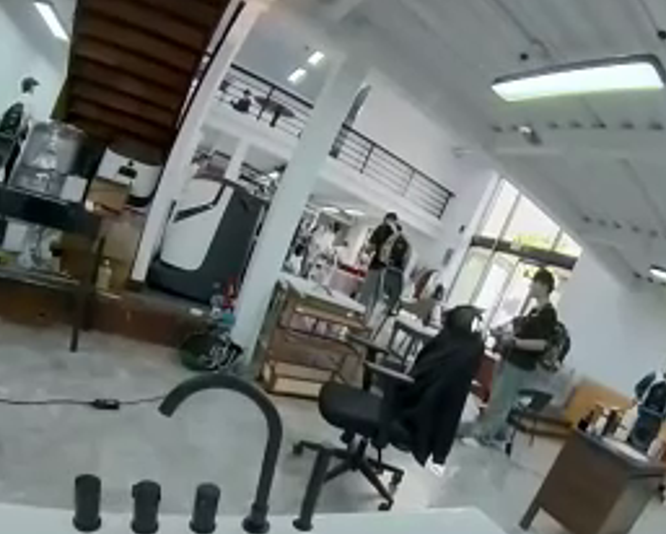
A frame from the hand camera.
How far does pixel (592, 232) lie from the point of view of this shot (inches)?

Its depth is about 158.9 inches.

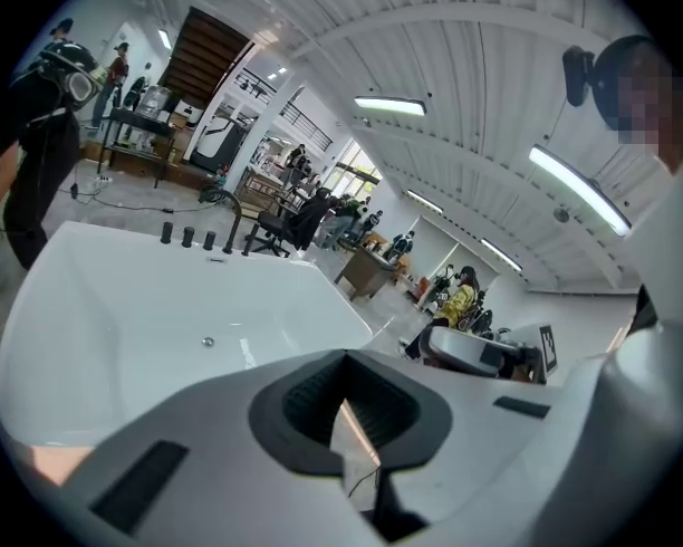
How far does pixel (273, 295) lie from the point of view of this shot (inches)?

Its depth is about 40.8 inches.

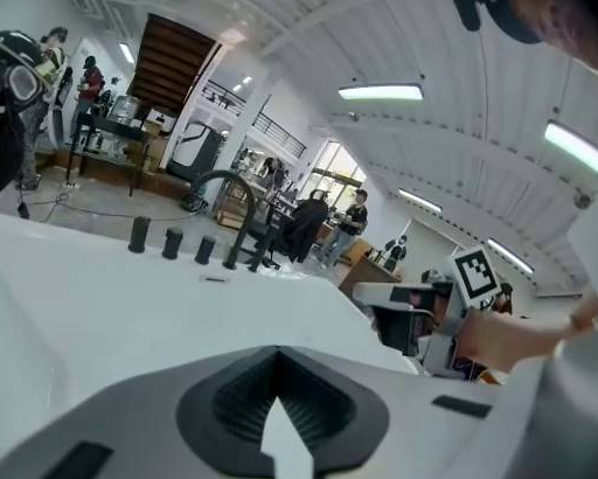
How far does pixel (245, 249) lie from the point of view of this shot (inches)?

Its depth is about 72.1 inches.

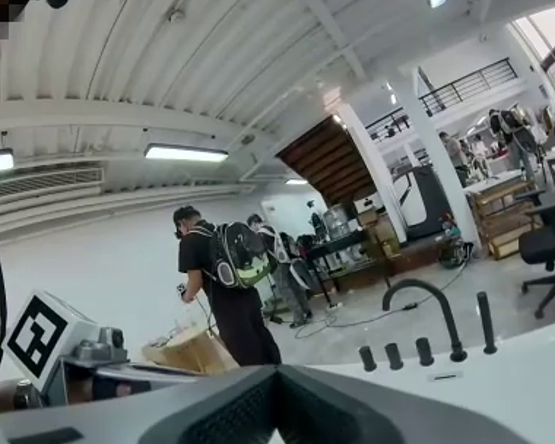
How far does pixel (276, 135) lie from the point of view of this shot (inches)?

Its depth is about 139.8 inches.

